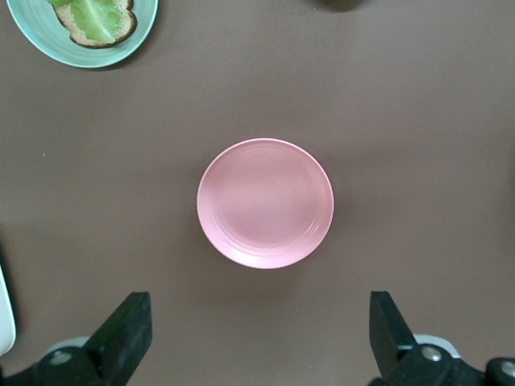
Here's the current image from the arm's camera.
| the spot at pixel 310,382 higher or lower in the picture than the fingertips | lower |
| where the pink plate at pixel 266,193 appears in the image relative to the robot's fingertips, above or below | above |
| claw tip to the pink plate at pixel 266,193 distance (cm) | 39 |
